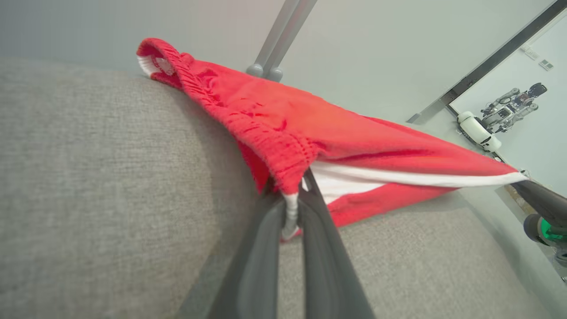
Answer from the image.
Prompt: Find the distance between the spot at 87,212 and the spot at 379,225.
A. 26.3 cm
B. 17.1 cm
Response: B

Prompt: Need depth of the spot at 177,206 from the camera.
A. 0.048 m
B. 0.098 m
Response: B

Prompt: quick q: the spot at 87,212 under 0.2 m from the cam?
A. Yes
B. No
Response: A

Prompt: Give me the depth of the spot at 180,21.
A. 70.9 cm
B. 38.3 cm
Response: B

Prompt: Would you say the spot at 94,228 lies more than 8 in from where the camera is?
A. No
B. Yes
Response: A

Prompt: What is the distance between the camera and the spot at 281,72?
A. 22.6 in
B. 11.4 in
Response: A

